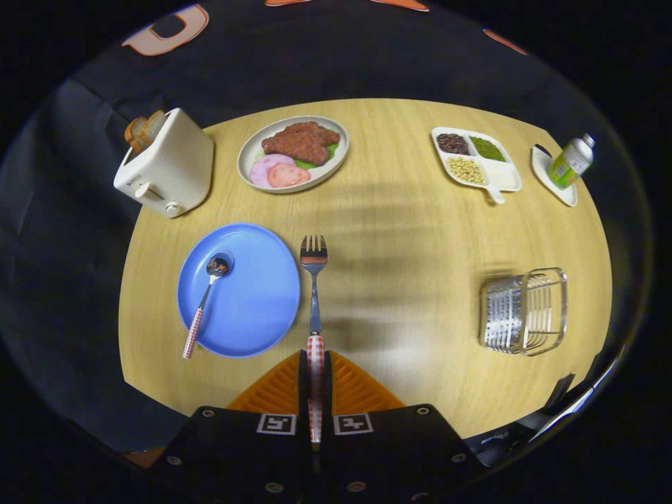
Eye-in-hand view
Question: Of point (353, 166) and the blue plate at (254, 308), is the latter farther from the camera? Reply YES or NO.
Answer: NO.

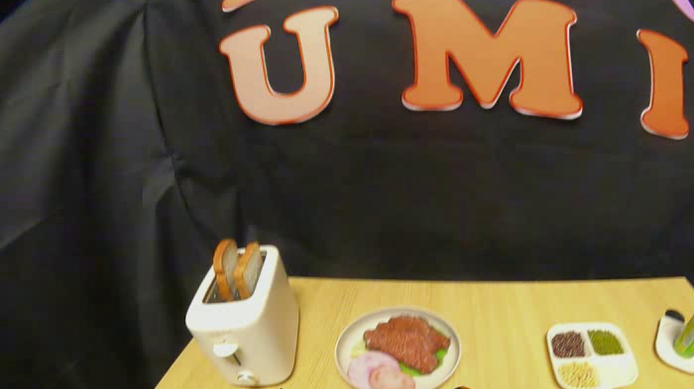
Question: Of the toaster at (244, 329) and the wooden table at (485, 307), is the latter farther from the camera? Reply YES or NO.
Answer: YES.

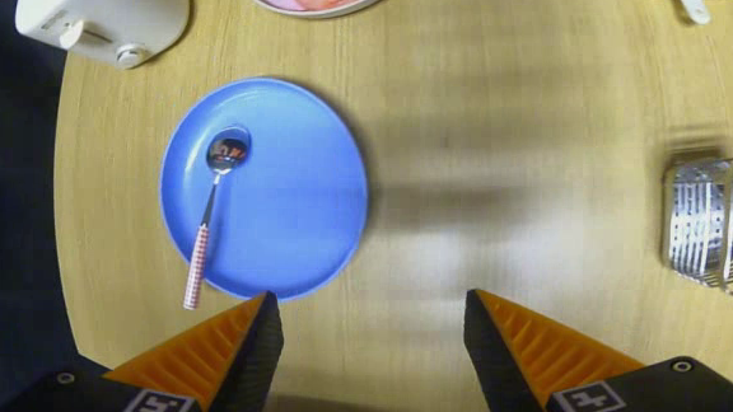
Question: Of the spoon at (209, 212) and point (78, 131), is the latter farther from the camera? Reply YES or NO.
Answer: YES.

